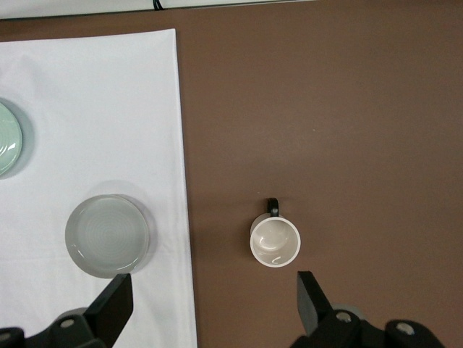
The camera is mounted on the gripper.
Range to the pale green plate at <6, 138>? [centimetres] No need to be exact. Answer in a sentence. The pale green plate at <6, 138> lies at roughly 61 cm from the camera.
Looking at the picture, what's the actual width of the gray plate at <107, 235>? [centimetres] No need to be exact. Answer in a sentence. The physical width of the gray plate at <107, 235> comes out to 19 cm.
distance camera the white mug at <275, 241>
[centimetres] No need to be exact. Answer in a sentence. Measured from the camera, the white mug at <275, 241> is 60 cm away.
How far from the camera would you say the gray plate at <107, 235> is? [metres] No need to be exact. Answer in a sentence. From where the picture was taken, the gray plate at <107, 235> is about 0.61 m away.
